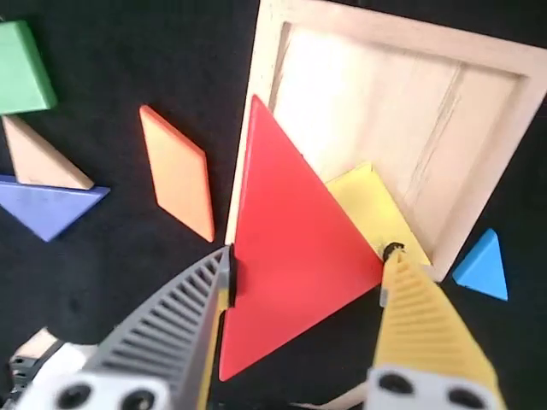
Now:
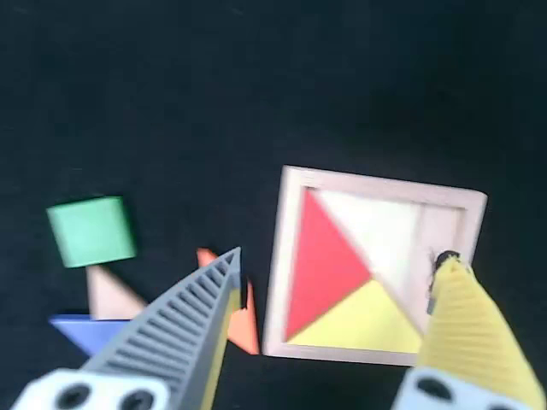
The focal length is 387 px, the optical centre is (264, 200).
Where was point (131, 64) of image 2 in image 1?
out of view
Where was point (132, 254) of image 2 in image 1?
[52, 105]
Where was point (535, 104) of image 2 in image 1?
out of view
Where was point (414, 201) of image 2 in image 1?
[451, 59]
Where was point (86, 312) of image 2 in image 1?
[10, 173]
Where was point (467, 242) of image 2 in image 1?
[516, 129]
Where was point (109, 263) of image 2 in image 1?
[28, 115]
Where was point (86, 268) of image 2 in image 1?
[1, 120]
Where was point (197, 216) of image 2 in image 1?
[134, 59]
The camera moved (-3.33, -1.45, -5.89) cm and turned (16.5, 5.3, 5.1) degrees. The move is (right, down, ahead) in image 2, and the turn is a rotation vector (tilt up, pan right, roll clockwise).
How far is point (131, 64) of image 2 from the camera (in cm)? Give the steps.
Match in image 1: out of view, so can't triangulate
Depth by eye ≈ 20.2 cm
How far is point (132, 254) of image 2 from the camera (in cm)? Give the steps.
Match in image 1: (52, 105)
Lens distortion: small
With the camera's turn undone = (52, 105) rotated by (-16.5, -5.3, -5.1) degrees = (5, 237)
Parallax in x = 5 - 132 = -127 px
Pixels from centre = 5 - 264 = -259 px
Depth = (focal length * move right - pixels from centre * move ahead) / parallax = (387 * (-3.33) - (-259) * (-5.89)) / (-127) = (-1288.71 - 1525.51) / (-127) = -2814.22 / (-127) = 22.2 cm
